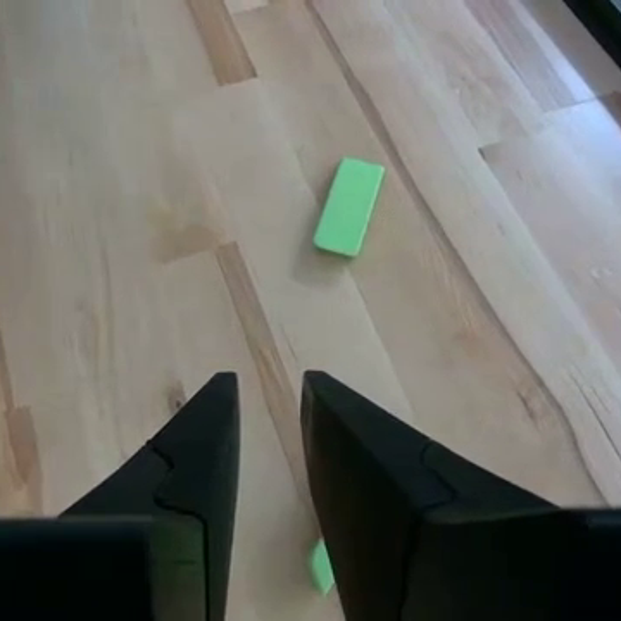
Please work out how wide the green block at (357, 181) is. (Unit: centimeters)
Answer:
~2.1 cm
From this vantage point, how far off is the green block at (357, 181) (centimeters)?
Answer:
~27.0 cm
